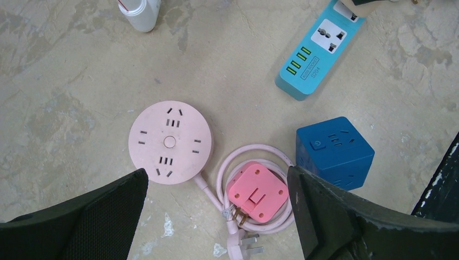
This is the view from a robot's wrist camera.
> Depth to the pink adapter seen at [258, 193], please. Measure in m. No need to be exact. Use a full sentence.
The pink adapter seen at [258, 193] lies at roughly 0.27 m from the camera.
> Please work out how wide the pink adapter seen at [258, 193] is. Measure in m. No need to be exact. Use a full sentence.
The span of the pink adapter seen at [258, 193] from edge to edge is 0.07 m.
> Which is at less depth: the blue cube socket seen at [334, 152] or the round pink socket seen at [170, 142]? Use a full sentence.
Of the blue cube socket seen at [334, 152] and the round pink socket seen at [170, 142], nearest the camera position is the blue cube socket.
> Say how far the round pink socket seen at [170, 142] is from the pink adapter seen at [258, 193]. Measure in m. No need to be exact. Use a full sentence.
The real-world distance between the round pink socket seen at [170, 142] and the pink adapter seen at [258, 193] is approximately 0.12 m.
